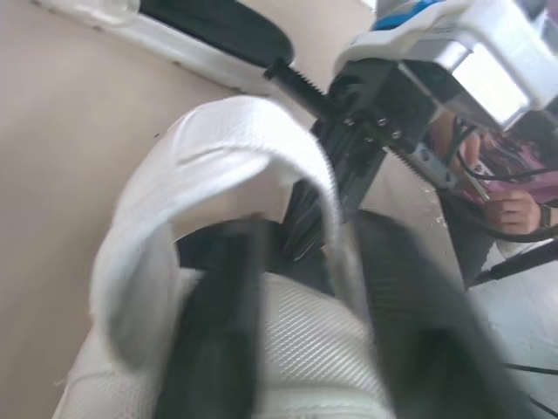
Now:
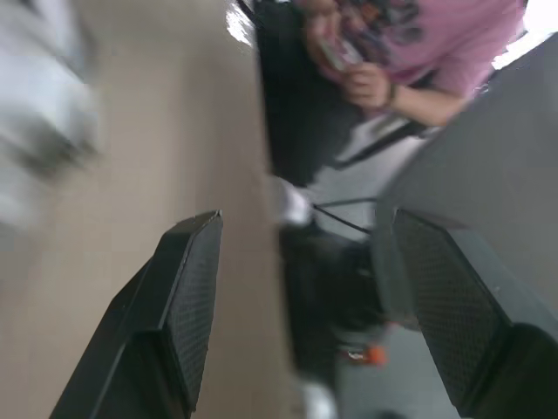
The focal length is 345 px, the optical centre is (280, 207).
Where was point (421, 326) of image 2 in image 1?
on the gripper
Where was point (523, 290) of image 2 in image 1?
on the gripper
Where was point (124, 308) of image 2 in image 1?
on the gripper
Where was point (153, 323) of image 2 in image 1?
on the gripper
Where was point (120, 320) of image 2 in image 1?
on the gripper
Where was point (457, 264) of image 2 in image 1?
on the gripper
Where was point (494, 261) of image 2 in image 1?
on the gripper
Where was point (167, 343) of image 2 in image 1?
on the gripper
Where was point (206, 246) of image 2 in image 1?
on the gripper
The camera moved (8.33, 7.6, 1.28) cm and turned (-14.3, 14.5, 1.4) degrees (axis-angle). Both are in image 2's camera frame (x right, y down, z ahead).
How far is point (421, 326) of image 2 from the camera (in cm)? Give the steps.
Same point in image 1: it moves with the camera, so can't triangulate
Estimated depth ≈ 8.5 cm
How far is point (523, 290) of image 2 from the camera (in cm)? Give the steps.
Same point in image 1: it moves with the camera, so can't triangulate
Estimated depth ≈ 6.3 cm
